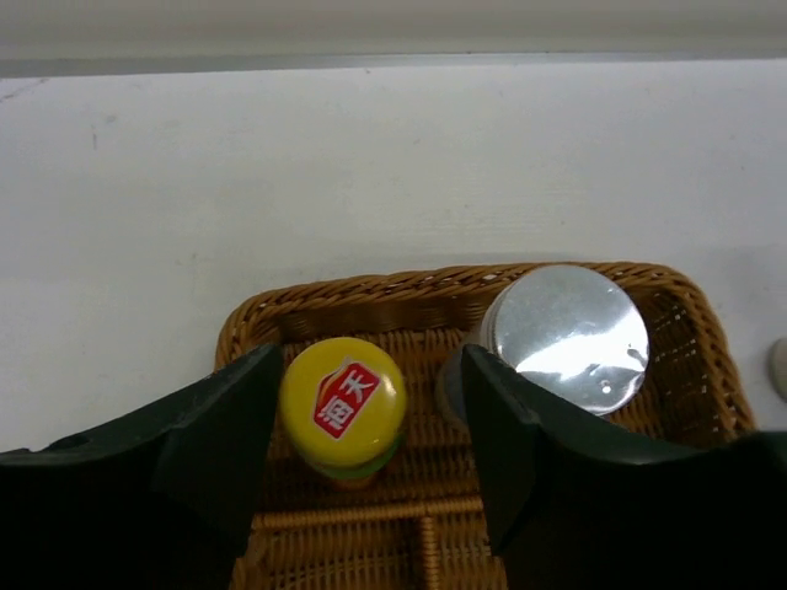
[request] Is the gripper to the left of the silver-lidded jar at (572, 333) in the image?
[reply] Yes.
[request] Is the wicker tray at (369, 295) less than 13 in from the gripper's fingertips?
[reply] Yes.
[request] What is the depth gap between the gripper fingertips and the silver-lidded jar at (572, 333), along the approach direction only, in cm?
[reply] 1.9 cm.
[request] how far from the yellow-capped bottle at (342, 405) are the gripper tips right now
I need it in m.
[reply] 0.030 m.
